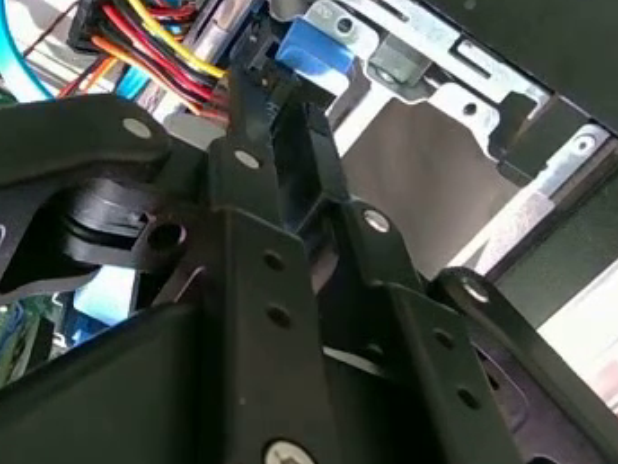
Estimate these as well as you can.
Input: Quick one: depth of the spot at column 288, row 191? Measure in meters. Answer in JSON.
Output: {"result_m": 0.144}
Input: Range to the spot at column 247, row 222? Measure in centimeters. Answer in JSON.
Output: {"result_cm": 10.0}
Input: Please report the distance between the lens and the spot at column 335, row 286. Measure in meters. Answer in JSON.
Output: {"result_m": 0.119}
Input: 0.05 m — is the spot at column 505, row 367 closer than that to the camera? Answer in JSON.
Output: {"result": false}
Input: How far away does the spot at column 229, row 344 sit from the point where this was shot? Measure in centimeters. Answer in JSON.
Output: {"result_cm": 7.8}
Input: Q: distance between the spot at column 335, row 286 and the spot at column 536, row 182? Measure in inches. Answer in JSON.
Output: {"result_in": 2.8}
